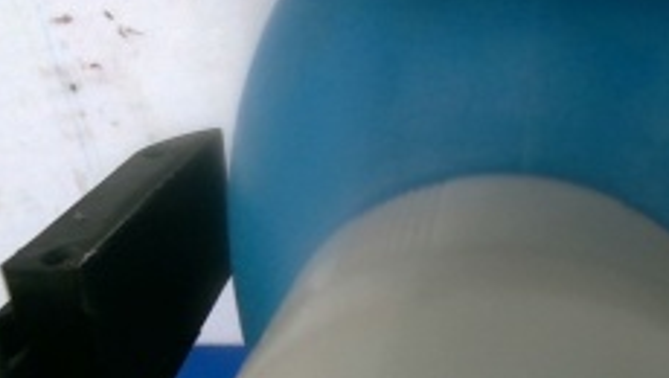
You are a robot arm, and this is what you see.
> Could you estimate how far pixel (173, 123) is from the camera? (Unit: cm) Leave out the unit.
30.2
> Which is closer to the camera if you compare pixel (111, 120) and pixel (181, 196)?
pixel (181, 196)
> If I'm looking through this camera, how far away is pixel (516, 109)? (Unit: cm) Leave out the unit.
6.4
> In this image, is pixel (33, 100) over 71 centimetres away from the camera? True or false?
False.
> Along the viewing direction, how far away is pixel (269, 245)? (Unit: cm) Leave out the unit.
8.0
